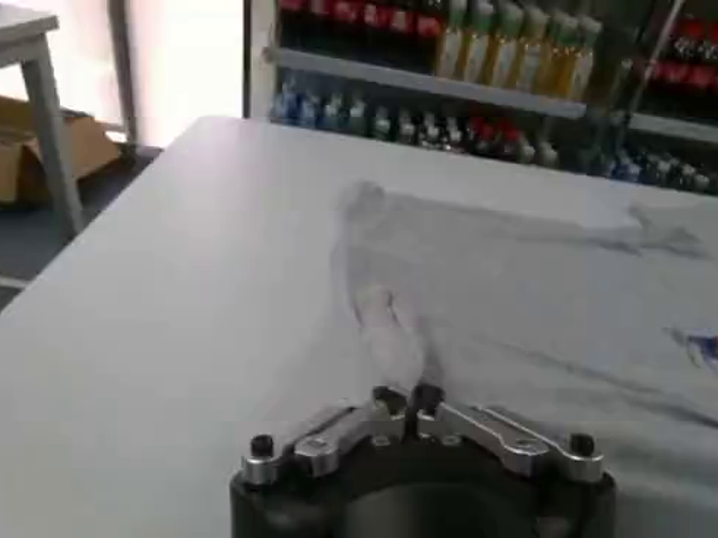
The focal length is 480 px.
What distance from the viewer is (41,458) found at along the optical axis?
0.225m

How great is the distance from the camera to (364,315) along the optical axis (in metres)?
0.334

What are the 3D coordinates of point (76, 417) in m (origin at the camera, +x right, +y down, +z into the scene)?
(-0.141, 0.074, 0.244)

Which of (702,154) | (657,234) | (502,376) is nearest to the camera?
(502,376)

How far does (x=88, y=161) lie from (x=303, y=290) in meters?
1.804

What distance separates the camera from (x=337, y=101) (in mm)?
1423

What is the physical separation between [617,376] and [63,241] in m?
1.212

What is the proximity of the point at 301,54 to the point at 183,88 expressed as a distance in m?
0.893

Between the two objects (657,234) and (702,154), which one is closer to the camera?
(657,234)

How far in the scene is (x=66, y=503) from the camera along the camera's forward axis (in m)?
0.209

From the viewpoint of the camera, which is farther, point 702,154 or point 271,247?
point 702,154

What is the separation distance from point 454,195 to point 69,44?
1.991 meters

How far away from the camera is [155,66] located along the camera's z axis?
6.261 feet

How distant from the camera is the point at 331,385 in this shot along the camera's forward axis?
28.3 cm

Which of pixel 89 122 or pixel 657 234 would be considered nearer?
pixel 657 234

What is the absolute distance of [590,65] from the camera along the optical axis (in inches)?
49.95

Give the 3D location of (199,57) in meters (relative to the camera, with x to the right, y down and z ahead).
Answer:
(-0.611, -0.811, 1.879)

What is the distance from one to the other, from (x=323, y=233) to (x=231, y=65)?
1711 millimetres

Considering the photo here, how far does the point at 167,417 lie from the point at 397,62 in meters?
1.232

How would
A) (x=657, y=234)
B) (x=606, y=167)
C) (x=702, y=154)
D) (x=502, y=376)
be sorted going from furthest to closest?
1. (x=702, y=154)
2. (x=606, y=167)
3. (x=657, y=234)
4. (x=502, y=376)

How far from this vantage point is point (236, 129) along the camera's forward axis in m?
0.591

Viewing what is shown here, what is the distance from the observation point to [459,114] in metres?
1.512

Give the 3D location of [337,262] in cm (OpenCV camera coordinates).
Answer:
(-1.7, -0.5, 38.9)
